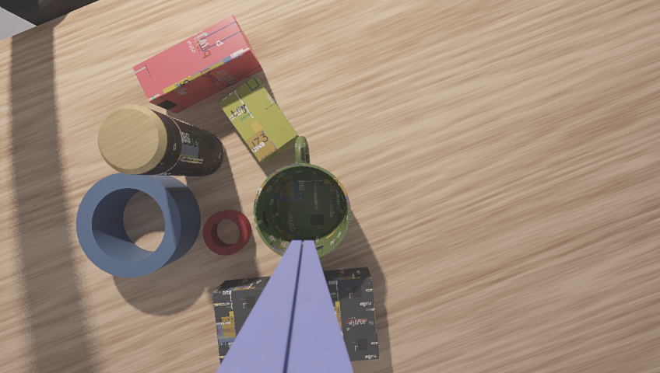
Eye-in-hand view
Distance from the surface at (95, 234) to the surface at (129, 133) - 15.9 cm
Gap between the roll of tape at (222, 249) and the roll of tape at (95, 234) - 1.1 cm
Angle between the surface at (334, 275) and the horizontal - 90°
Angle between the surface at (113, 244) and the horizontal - 90°
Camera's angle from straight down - 2°
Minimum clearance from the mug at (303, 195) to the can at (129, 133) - 6.6 cm
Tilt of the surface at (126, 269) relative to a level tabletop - 0°
